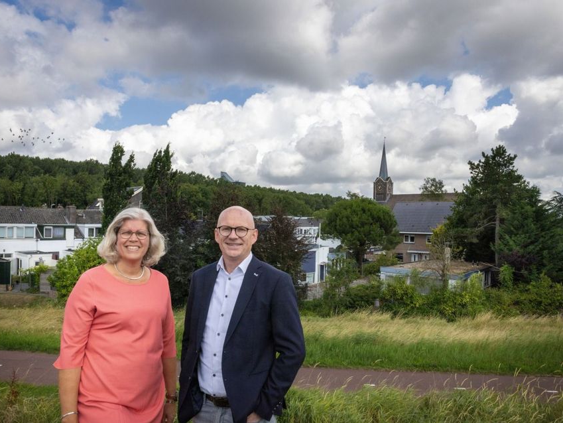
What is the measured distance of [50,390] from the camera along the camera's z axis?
6.12m

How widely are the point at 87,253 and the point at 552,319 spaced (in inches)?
848

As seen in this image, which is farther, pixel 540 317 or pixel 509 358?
pixel 540 317

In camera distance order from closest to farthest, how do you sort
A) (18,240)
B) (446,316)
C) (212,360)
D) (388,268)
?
1. (212,360)
2. (446,316)
3. (388,268)
4. (18,240)

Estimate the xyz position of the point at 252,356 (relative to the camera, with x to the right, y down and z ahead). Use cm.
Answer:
(-18, 90, 268)

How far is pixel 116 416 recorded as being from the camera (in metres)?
2.58

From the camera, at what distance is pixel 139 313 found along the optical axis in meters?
2.65

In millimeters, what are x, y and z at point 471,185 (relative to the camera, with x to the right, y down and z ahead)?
(13210, -1789, 29580)

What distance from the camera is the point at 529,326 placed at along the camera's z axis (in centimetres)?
1380

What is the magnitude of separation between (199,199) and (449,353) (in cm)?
6554

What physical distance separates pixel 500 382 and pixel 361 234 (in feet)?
103

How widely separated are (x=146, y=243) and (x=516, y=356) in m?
8.09

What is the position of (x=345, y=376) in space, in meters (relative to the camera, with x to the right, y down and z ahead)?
(1.12, 2.90, 7.52)

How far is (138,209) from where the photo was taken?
2904mm

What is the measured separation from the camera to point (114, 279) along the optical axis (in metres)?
2.69

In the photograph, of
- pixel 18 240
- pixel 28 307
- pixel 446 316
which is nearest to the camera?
pixel 446 316

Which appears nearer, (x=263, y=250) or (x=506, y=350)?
(x=506, y=350)

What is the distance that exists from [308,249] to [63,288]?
12523mm

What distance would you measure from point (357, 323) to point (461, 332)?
10.6 ft

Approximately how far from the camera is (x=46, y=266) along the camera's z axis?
32.0 meters

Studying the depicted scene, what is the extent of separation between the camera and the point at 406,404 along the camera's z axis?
15.0ft

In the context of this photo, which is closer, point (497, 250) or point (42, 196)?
point (497, 250)

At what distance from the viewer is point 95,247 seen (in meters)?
22.7
